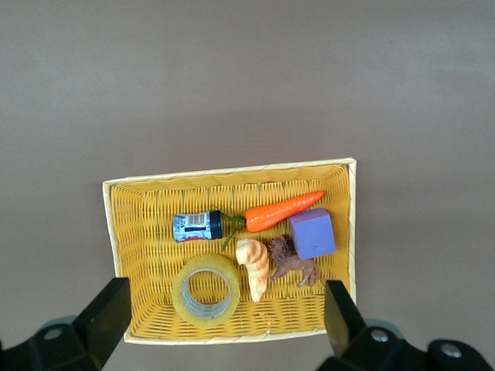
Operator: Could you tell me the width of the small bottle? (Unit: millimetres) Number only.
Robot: 40
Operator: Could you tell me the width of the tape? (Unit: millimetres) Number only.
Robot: 109
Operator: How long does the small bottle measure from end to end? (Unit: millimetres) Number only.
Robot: 78
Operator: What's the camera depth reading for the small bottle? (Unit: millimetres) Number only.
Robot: 530
